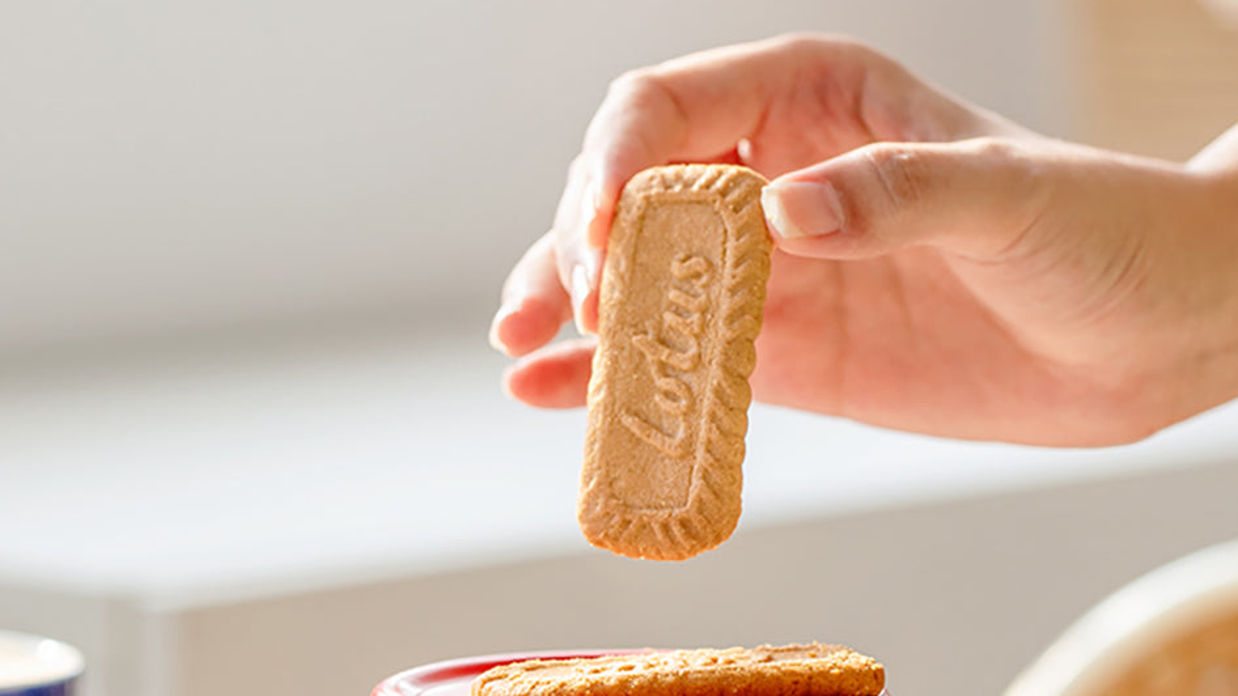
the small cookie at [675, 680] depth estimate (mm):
584
